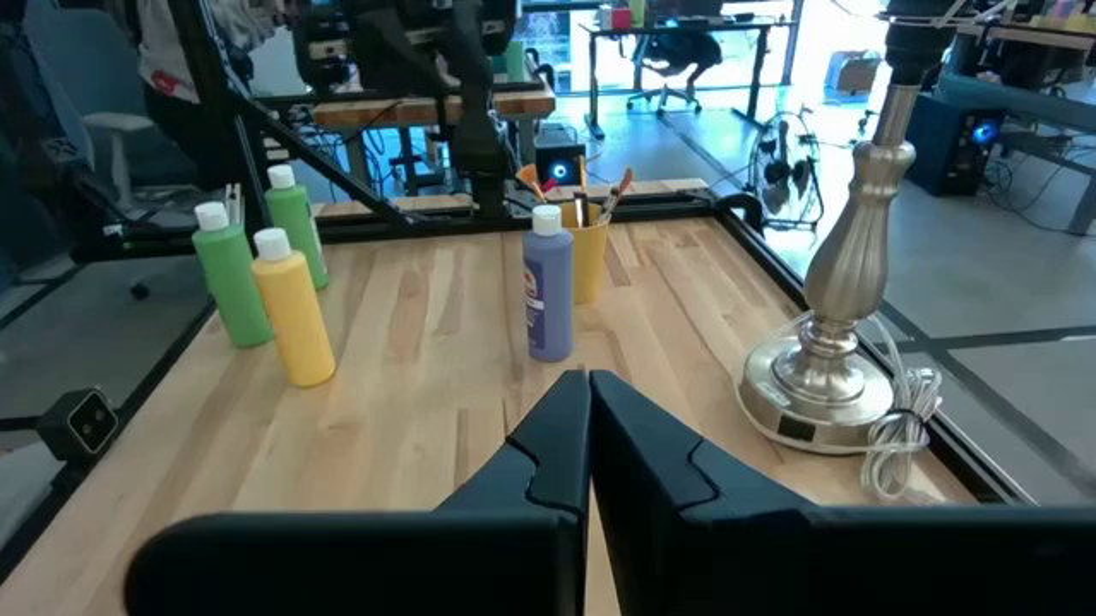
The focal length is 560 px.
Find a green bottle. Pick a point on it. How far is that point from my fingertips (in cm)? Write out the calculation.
Where the fingertips would meet: pixel (598, 402), depth ≈ 10.9 cm
Green bottle: pixel (223, 247), depth ≈ 56.9 cm
Forward = object depth - fingertip depth = 56.9 - 10.9 = 46.0 cm
Right of the fingertips ≈ -34.0 cm
Down from the fingertips ≈ -8.0 cm
Straight-line distance = sqrt(forward^2 + right^2 + down^2) = sqrt(46.0^2 + (-34.0)^2 + (-8.0)^2) = 57.8 cm
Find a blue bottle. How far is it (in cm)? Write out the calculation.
Pixel: (545, 242)
Edges: (526, 283), (572, 283)
Span in pixels = 572 - 526 = 46 px
True span ≈ 4.6 cm
Depth = focal length * true span / span in pixels = 560 * 4.6 / 46 = 56.0 cm
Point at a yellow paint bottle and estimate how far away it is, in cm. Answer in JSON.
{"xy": [279, 267], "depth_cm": 50.2}
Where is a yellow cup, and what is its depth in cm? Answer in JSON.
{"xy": [591, 236], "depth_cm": 64.0}
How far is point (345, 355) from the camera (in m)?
0.615
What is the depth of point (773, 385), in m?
0.495
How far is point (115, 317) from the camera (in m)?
2.310
